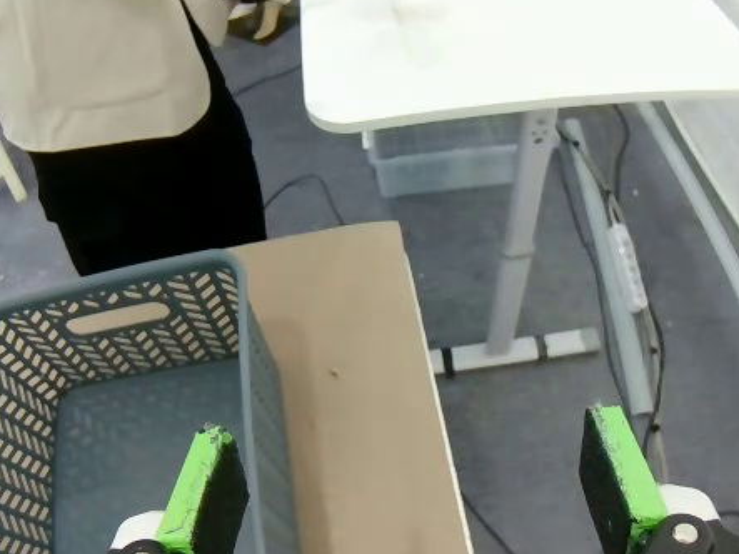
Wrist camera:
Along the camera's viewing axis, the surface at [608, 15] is 690 mm out.
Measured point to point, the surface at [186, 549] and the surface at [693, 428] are 1416 mm apart.
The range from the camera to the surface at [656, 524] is 88 mm.
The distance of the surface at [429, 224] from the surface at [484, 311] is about 308 mm.
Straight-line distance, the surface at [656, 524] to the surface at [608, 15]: 755 mm.
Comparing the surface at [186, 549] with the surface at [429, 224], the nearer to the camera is the surface at [186, 549].
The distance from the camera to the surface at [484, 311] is 1481 mm.
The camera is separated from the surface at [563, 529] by 1164 mm.
